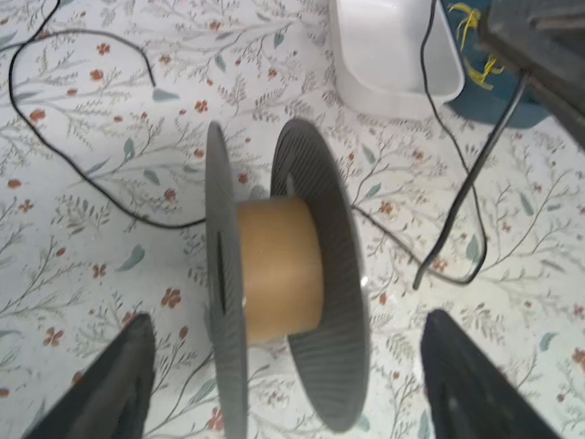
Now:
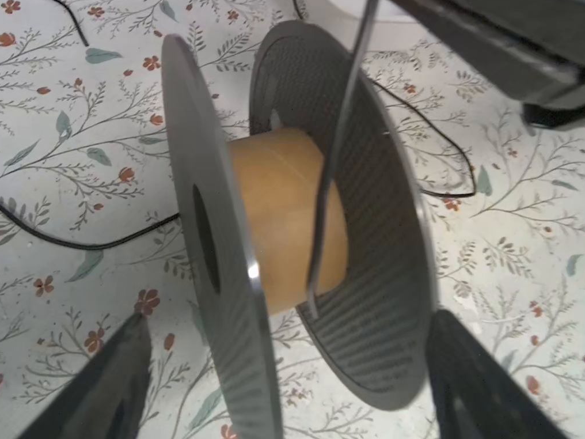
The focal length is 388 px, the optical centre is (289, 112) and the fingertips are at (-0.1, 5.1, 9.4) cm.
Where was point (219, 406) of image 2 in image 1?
[213, 391]
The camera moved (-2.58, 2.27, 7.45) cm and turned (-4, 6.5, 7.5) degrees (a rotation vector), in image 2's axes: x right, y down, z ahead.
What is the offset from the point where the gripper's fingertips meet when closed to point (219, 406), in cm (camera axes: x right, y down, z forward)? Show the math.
Match in image 1: (213, 391)
Lens distortion: small, but non-square pixels can throw off triangulation
Depth by eye ≈ 25.0 cm
Right of the camera ≈ -4.5 cm
Down from the camera ≈ 17.7 cm
Offset = (right, down, depth) − fingertips = (-4.5, 17.7, 25.0) − (-0.1, 5.1, 9.4) = (-4.4, 12.6, 15.6) cm
If I closed now, would that point be between the fingertips? no
